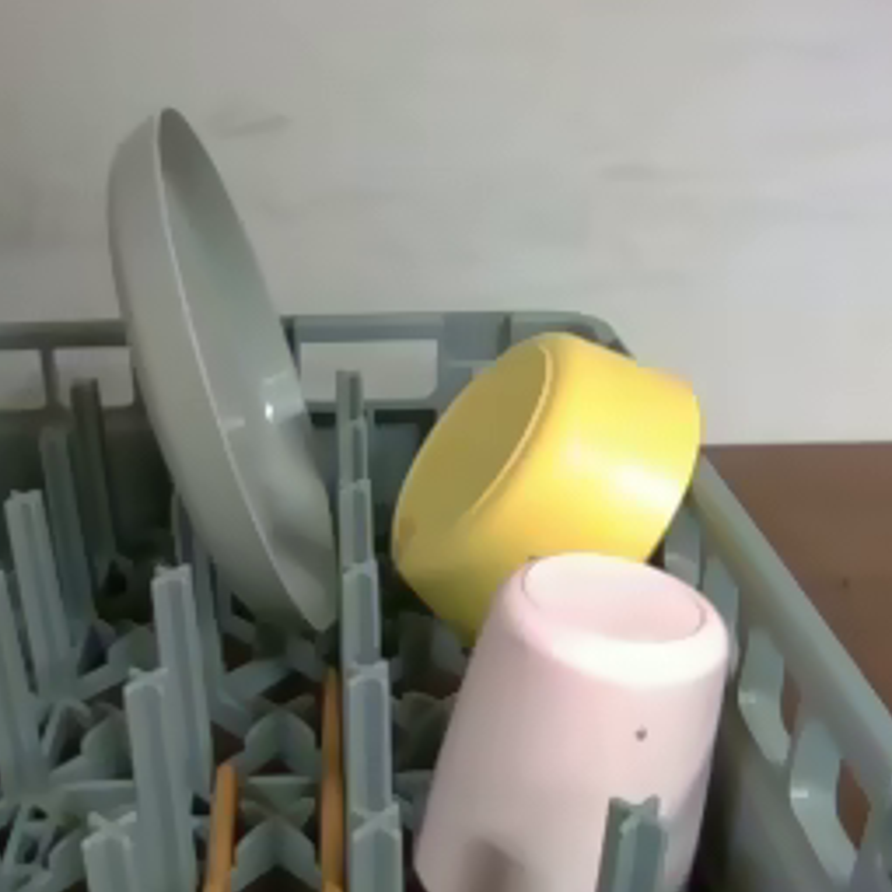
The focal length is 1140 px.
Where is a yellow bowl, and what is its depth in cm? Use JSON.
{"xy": [554, 463], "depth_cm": 34.0}
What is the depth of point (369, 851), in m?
0.290
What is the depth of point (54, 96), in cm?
53.6
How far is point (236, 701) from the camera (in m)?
0.399
